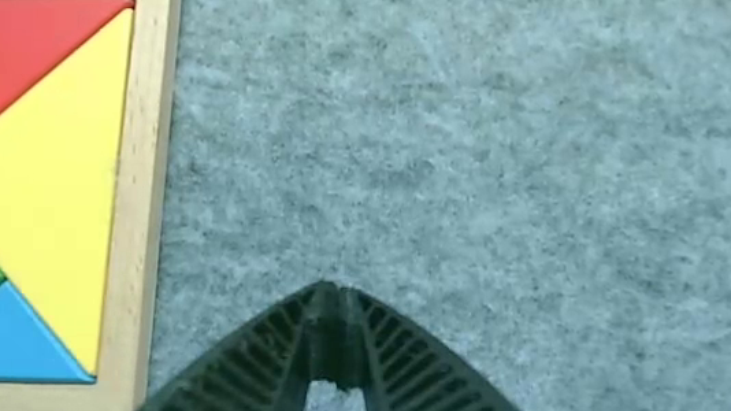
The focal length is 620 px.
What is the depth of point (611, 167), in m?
0.16
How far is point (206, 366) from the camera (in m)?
0.10
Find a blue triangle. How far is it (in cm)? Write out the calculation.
Position in the image: (0, 344)
Endpoints: (7, 380), (10, 282)
Span in the image = √((10 − 7)² + (380 − 282)²) = 98 px
Physical span ≈ 2.3 cm
Depth = focal length × physical span / span in the image = 620 × 2.3 / 98 = 14.6 cm
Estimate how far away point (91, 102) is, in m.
0.16
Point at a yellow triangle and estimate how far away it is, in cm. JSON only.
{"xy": [28, 184], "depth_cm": 15.5}
